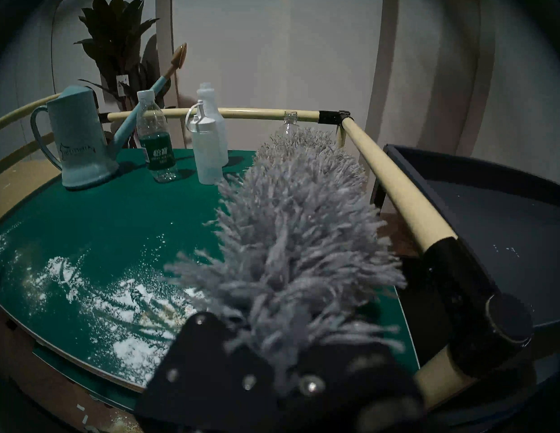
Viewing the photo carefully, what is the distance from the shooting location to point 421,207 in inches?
6.53

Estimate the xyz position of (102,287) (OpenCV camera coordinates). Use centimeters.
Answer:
(-21.0, 8.4, 22.9)

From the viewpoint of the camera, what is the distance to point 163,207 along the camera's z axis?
0.376 m

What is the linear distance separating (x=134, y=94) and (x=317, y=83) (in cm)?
111.5

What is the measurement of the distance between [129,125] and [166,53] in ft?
3.978

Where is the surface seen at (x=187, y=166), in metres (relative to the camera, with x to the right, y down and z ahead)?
(-0.230, -0.124, 0.535)

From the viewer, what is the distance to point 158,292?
0.759 feet

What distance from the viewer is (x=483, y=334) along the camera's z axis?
8.4 cm

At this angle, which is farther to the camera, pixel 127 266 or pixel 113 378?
pixel 127 266

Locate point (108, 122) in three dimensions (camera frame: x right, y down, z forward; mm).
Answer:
(-546, -300, 610)

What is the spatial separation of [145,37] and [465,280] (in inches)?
69.75

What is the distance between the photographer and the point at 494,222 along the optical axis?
10.99 inches

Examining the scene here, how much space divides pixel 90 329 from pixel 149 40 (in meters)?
1.627

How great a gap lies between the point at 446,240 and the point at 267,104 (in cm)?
155.6

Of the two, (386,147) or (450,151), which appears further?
(450,151)

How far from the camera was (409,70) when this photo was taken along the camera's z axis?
1.262 meters

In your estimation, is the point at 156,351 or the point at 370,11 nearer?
the point at 156,351

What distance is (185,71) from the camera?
1381mm

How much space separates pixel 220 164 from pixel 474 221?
455mm

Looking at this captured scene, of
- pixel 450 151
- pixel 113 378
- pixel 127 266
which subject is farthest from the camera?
pixel 450 151

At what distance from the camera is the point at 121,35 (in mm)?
947

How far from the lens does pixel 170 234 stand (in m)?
0.315

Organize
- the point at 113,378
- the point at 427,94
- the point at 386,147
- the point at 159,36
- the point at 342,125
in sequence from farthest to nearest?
the point at 427,94 → the point at 159,36 → the point at 342,125 → the point at 386,147 → the point at 113,378
